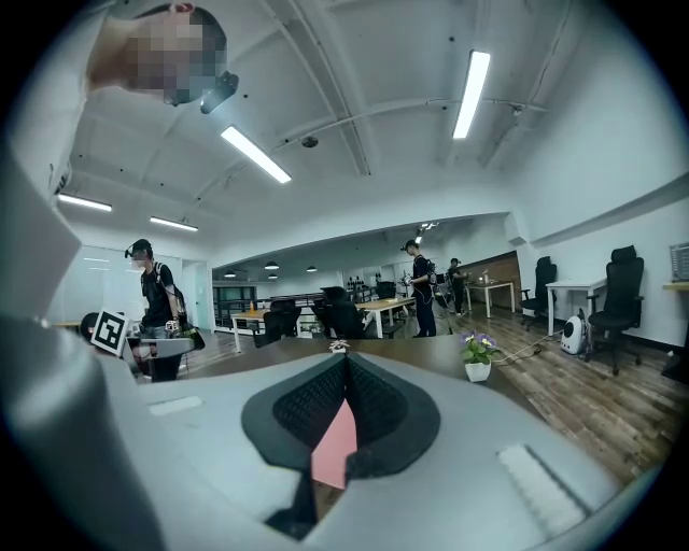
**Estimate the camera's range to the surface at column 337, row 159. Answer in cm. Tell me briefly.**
Close to 268 cm.

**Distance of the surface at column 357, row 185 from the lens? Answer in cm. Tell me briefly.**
Around 304 cm.

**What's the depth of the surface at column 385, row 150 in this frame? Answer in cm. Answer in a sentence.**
It's roughly 243 cm from the lens.

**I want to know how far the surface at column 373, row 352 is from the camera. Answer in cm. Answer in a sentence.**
The camera is 74 cm from the surface at column 373, row 352.

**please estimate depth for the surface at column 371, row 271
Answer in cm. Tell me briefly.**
487 cm or so.

